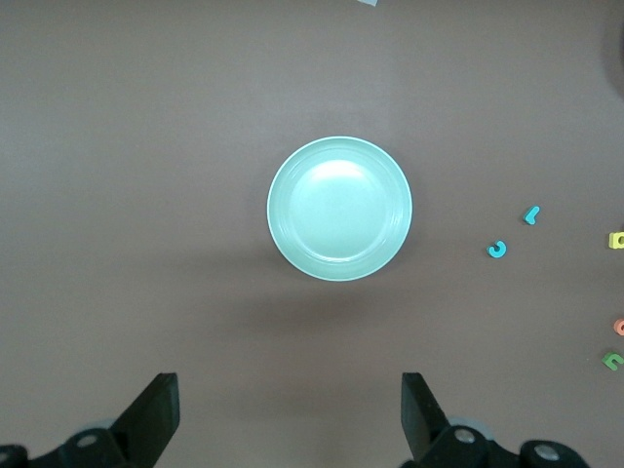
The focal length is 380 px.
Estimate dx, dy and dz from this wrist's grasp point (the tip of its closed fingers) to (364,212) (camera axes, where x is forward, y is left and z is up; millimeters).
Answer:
(367, -79, 99)

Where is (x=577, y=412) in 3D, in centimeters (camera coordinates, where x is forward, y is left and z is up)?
(59.7, -41.9, -27.8)

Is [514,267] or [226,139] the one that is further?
[514,267]

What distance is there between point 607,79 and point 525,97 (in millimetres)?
116

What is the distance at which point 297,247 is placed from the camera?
0.531 metres

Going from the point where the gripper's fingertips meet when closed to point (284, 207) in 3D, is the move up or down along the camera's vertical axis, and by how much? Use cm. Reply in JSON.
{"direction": "up", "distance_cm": 10.5}

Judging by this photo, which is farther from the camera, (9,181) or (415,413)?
(9,181)

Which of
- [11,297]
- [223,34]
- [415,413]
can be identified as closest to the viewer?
[415,413]

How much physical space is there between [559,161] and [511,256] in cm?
15.1

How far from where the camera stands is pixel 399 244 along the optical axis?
0.525 meters

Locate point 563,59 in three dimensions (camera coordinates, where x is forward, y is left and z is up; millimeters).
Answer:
(513, -340, 244)

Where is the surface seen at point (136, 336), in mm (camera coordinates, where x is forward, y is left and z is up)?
(561, 267, -147)

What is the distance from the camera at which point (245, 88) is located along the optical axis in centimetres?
50.9

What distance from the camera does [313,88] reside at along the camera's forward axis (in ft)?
1.676

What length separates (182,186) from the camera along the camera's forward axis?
528 millimetres

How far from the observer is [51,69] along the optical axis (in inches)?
19.66

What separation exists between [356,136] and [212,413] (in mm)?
470

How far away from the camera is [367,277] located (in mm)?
554

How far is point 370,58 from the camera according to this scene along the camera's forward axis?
50.6cm

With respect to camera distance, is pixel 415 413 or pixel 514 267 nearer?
pixel 415 413

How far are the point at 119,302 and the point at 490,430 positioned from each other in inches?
23.97

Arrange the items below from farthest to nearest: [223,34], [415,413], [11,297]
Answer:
[11,297], [223,34], [415,413]

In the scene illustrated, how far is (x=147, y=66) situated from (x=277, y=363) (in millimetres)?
457

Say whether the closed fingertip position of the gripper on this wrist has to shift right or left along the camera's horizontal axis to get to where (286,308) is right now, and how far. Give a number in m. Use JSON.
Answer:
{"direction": "left", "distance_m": 0.032}

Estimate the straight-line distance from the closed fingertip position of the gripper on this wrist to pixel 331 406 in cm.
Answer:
46.6

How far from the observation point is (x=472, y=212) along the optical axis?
1.782 feet

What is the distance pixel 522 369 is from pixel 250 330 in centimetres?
42.5
